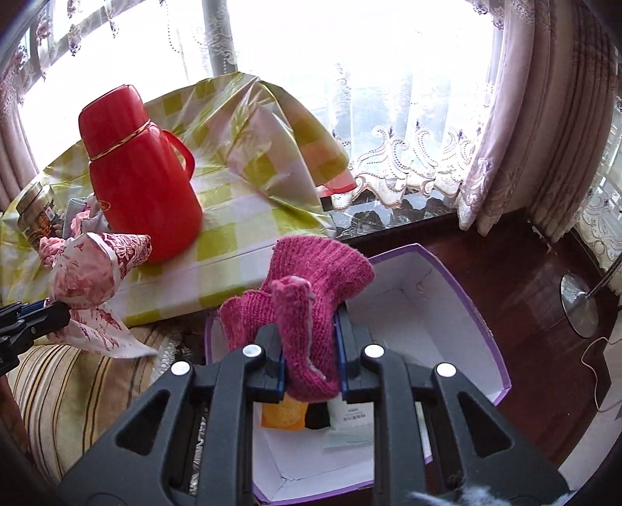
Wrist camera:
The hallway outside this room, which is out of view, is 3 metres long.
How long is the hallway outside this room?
3 metres

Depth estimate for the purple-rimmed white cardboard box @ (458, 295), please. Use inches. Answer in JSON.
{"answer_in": 10.3}

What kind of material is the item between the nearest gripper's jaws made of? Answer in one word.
Knit

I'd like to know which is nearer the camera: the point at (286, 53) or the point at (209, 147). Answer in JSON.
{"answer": "point at (209, 147)"}

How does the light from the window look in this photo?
Very bright and overexposed

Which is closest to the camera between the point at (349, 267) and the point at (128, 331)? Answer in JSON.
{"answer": "point at (349, 267)"}

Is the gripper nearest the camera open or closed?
It is partly open, with its jaws closed around an item.

